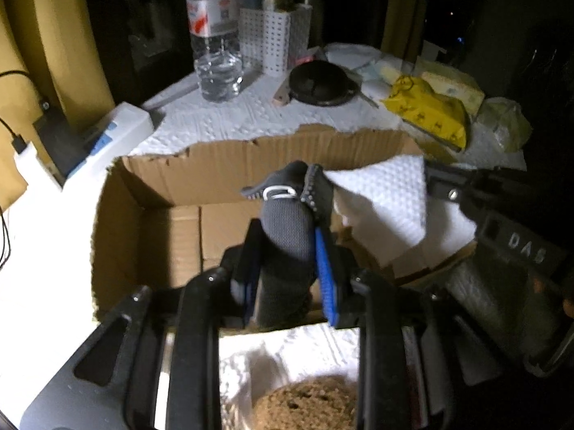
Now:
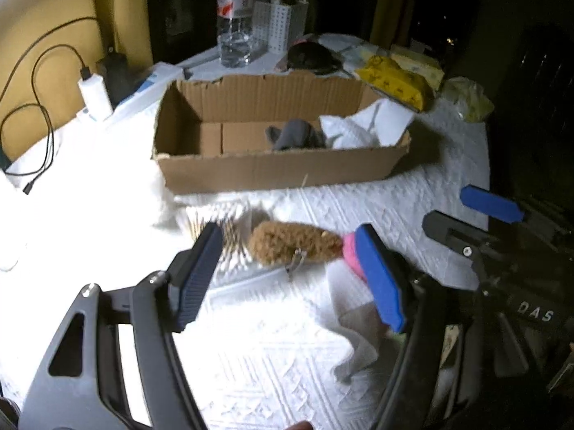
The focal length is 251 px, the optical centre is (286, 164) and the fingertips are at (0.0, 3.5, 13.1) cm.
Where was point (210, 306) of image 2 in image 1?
out of view
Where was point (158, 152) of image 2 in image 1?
[99, 307]
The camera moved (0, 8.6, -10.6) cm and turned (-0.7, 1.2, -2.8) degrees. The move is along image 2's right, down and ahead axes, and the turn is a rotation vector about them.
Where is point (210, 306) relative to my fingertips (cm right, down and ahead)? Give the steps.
Same point in image 1: out of view, so can't triangulate
Depth by eye ≈ 17.5 cm
Right of the camera ≈ -6.3 cm
Down from the camera ≈ 11.6 cm
From the fingertips = (right, down, depth) − fingertips = (-6.3, 11.6, 17.5) − (0.0, 3.5, 13.1) = (-6.3, 8.1, 4.4) cm
If I closed now, would that point be between the fingertips? no
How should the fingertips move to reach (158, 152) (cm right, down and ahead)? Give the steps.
Same point in image 1: (99, 307)
Lens distortion: too large to triangulate
Depth by eye ≈ 21.3 cm
Right of the camera ≈ -12.0 cm
Down from the camera ≈ -1.1 cm
From the fingertips = (right, down, depth) − fingertips = (-12.0, -1.1, 21.3) − (0.0, 3.5, 13.1) = (-12.0, -4.6, 8.2) cm
If I closed now, would that point be between the fingertips? no
